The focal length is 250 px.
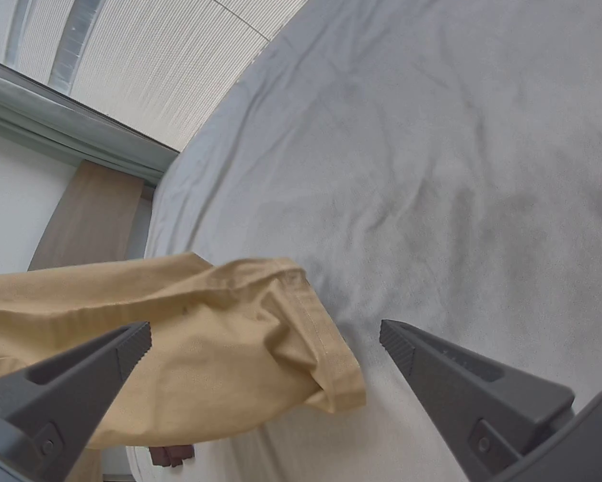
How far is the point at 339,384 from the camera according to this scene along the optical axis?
164mm

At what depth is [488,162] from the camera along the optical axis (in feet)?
0.70

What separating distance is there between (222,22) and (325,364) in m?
1.26

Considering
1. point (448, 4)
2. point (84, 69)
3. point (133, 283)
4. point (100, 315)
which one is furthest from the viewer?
point (84, 69)

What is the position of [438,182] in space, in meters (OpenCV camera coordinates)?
(0.151, -0.059, 0.250)

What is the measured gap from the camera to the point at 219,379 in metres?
0.16

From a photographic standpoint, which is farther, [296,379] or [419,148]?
[419,148]

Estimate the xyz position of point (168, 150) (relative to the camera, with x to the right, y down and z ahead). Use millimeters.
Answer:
(-727, -484, 1179)

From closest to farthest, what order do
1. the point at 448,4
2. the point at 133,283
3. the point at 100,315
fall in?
the point at 100,315
the point at 133,283
the point at 448,4

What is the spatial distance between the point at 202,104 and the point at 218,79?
160mm

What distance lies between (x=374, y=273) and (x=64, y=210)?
52.08 inches

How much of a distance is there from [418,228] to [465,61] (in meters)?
0.23

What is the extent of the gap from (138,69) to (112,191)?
0.66m

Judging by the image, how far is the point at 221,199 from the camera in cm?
61.2

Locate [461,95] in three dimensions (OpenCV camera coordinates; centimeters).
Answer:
(20.2, -16.4, 24.3)

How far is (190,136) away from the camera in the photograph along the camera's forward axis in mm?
1209

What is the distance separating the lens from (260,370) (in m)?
0.17

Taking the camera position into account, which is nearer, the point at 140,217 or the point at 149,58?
the point at 149,58

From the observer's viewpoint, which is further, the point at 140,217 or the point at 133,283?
the point at 140,217

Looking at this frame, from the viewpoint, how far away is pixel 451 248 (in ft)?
0.75

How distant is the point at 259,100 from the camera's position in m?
0.65

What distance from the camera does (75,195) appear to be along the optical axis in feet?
2.99

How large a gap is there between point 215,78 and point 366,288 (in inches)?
47.19
